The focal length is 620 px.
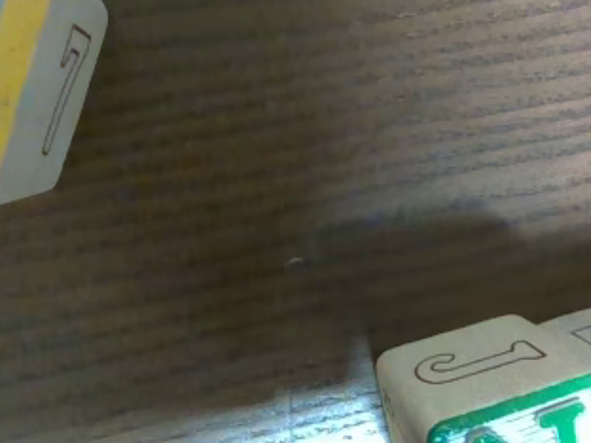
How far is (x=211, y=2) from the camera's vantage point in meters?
0.10

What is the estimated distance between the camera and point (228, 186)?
0.340 ft

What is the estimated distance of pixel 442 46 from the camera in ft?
0.34

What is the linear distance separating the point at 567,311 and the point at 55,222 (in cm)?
9.2

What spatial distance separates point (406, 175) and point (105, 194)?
0.05 metres

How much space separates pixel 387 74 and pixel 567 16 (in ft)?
0.11

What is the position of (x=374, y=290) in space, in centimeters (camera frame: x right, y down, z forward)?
(1.4, 1.2, 10.8)

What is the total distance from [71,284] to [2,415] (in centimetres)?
2.5

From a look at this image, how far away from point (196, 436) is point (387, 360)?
1.43 inches

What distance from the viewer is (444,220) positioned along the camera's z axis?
0.11 m

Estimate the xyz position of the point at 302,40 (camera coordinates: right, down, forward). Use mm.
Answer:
(1, -29, 102)

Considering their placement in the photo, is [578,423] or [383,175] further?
[383,175]

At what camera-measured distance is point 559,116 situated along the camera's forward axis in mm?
108

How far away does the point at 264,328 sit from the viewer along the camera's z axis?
0.11 metres

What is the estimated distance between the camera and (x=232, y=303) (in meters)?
0.11

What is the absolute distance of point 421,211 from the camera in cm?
10.8

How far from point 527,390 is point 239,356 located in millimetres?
49

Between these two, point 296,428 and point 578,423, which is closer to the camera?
point 578,423

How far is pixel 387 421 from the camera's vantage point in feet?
0.35

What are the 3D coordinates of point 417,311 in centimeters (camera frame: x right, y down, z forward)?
(2.2, 1.6, 11.0)

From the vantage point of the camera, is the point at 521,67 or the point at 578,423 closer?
the point at 578,423
